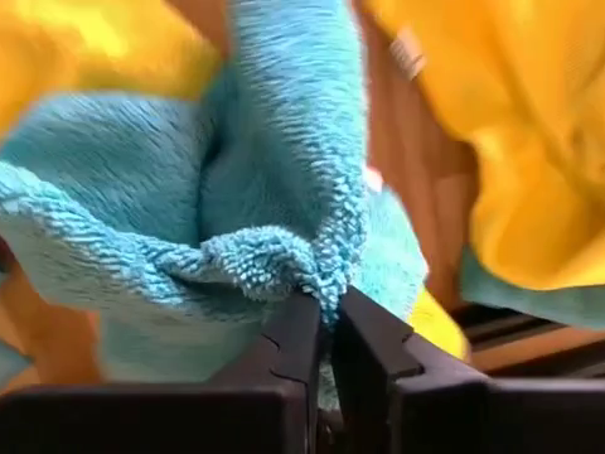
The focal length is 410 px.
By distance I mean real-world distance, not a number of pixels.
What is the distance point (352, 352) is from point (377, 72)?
7.10 inches

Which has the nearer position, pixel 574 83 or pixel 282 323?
pixel 282 323

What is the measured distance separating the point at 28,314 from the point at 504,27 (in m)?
0.305

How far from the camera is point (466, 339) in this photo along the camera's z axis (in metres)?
0.263

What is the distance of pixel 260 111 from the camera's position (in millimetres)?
129

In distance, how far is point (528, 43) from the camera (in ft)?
0.673

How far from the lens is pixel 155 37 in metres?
0.178

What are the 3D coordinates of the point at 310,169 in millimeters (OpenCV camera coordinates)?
(2, -16, 116)

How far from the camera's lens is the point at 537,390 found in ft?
0.116

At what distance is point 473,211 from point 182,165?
167 millimetres

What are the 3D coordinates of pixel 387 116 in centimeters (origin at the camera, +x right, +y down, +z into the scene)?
(4.7, -6.1, 22.9)

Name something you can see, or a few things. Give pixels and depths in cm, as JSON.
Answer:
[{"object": "teal towel", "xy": [243, 240], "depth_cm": 10.7}]

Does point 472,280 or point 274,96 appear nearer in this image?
point 274,96

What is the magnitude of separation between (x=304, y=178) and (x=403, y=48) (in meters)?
0.134

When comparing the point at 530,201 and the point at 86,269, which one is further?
the point at 530,201

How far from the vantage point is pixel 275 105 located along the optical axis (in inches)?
4.95

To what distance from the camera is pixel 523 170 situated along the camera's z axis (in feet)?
0.742

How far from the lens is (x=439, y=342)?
9.44 inches
